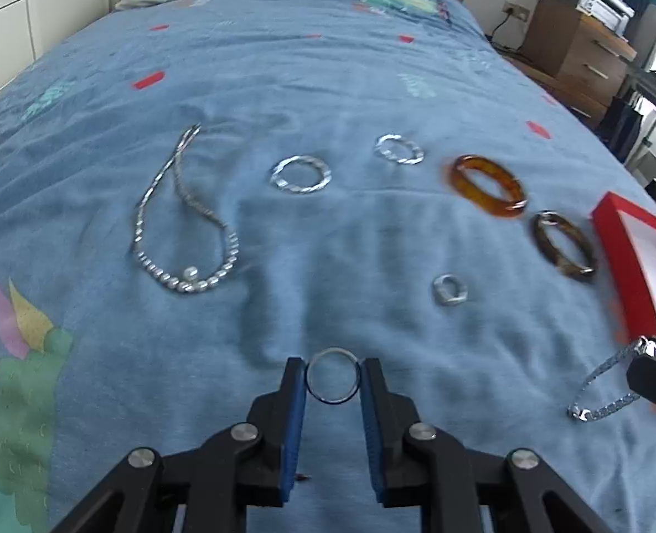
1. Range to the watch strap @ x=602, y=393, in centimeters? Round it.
Approx. 16 centimeters.
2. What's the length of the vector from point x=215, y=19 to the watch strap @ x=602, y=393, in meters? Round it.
Approx. 0.88 meters.
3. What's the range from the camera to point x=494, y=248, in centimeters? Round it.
Approx. 22 centimeters.
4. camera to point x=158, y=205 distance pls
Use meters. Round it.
Approx. 0.21 meters.
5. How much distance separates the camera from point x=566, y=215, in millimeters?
Approx. 281 millimeters.
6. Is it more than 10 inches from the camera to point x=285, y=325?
No.
